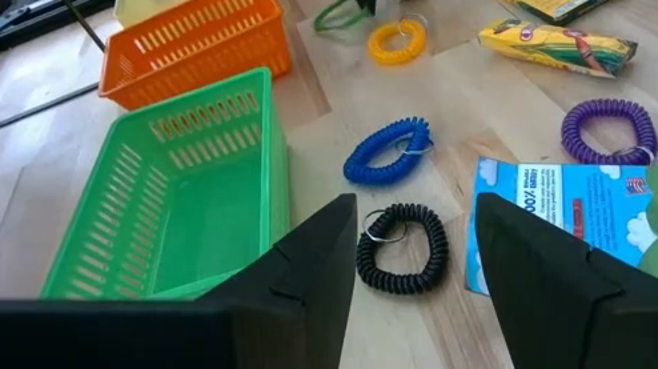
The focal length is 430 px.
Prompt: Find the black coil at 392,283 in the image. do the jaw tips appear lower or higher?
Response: The jaw tips are higher in the image.

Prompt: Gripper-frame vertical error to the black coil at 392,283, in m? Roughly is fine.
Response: It's 0.08 metres down.

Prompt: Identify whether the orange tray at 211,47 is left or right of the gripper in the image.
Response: Should be left.

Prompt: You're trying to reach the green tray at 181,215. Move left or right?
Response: Left, judging by the image.

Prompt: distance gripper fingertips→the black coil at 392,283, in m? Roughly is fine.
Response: 0.11 metres away.

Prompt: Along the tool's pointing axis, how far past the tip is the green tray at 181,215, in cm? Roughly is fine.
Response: 16 centimetres more.

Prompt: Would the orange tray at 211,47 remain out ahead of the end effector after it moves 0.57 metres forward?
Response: No

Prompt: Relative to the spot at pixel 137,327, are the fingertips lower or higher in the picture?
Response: The fingertips are higher in the picture.

